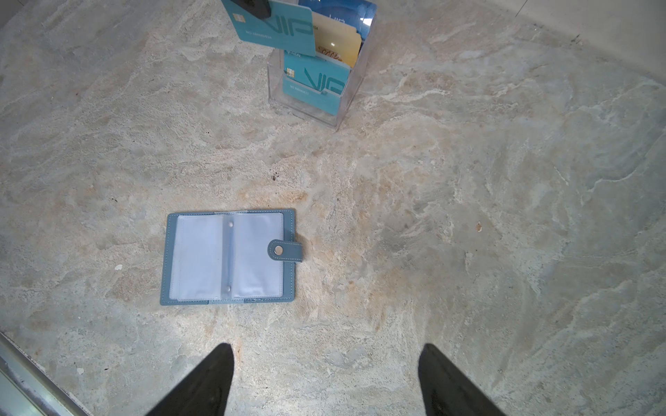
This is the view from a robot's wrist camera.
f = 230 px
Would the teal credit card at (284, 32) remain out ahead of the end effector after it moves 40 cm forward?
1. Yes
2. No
2
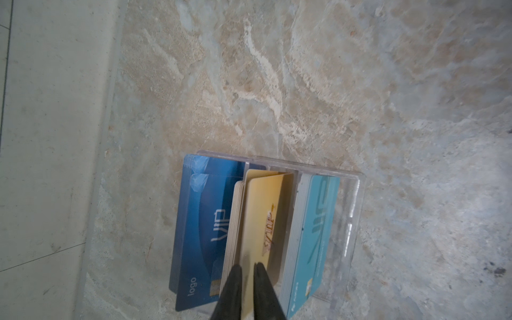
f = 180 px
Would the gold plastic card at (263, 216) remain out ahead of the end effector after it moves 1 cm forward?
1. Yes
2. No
1
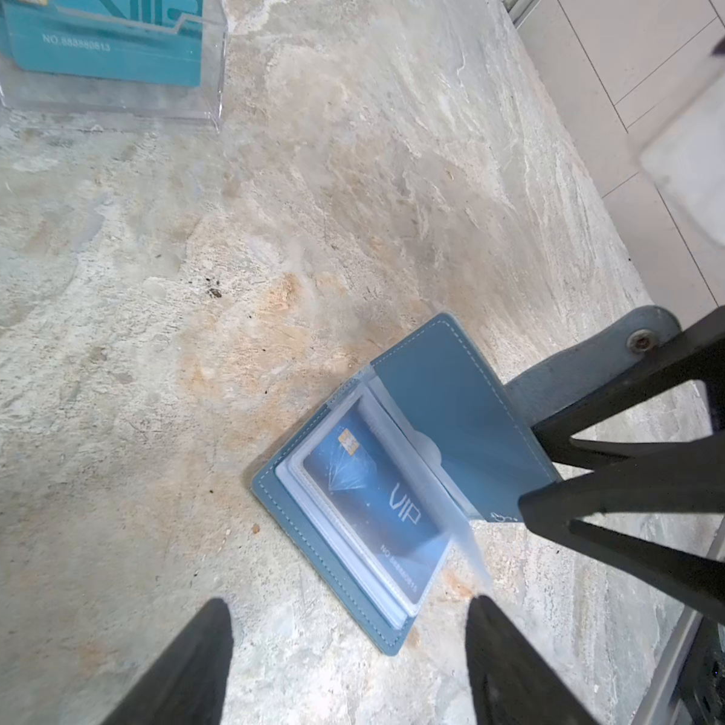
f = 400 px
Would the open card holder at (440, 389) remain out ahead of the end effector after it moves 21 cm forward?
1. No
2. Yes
1
